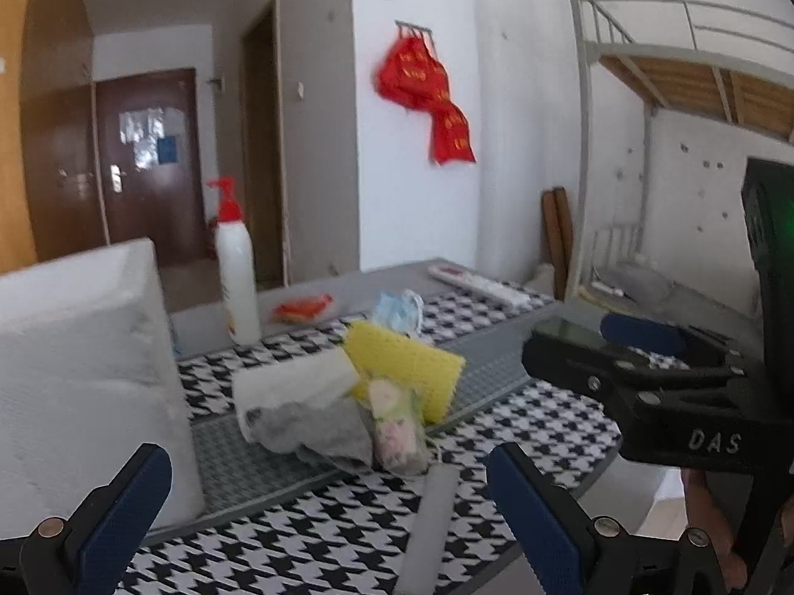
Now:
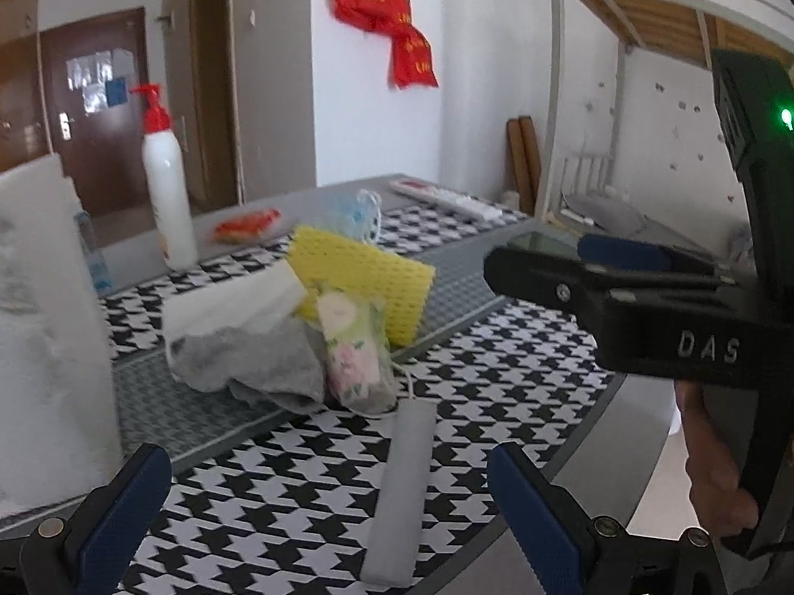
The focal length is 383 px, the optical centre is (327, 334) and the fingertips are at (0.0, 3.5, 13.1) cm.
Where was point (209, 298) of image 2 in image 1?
[275, 376]
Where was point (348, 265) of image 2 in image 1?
[394, 355]
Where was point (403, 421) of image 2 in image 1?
[431, 482]
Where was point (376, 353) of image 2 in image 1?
[414, 429]
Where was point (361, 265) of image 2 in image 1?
[405, 356]
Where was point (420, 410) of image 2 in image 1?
[446, 474]
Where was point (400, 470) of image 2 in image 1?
[427, 519]
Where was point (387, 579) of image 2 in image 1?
out of view
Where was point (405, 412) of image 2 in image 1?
[433, 475]
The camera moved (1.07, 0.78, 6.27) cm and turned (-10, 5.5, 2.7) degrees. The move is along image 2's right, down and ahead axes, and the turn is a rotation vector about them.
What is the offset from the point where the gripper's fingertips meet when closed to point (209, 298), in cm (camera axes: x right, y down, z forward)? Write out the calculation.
In image 1: (275, 376)
Lens distortion: too large to triangulate
Estimated depth ≈ 30.8 cm
Right of the camera ≈ -9.8 cm
Down from the camera ≈ -3.0 cm
Offset = (right, down, depth) - fingertips = (-9.8, -3.0, 30.8) - (0.0, 3.5, 13.1) = (-9.8, -6.5, 17.7) cm
Would closing now pinch that exact spot? no
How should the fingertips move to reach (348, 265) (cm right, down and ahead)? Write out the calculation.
In image 1: (394, 355)
Lens distortion: small
Corrected for the turn = (394, 355) rotated by (10, -5.5, -2.7) degrees = (356, 286)
Parallax in y = 286 - 265 = 21 px
Pixels from centre = 286 - 334 = -48 px
Depth = (focal length · move down - pixels from centre · move ahead) / parallax = (383 · 0.78 - (-48) · 6.27) / 21 = (298.74 - (-300.96)) / 21 = 599.7 / 21 = 28.6 cm
Right of the camera = (x - centre x) · depth / focal length = (348 - 327) · 28.6 / 383 = 1.6 cm
Down from the camera = (y - centre y) · depth / focal length = (265 - 334) · 28.6 / 383 = -5.2 cm
Offset = (right, down, depth) - fingertips = (1.6, -5.2, 28.6) - (0.0, 3.5, 13.1) = (1.6, -8.7, 15.5) cm
Would closing now pinch that exact spot? no
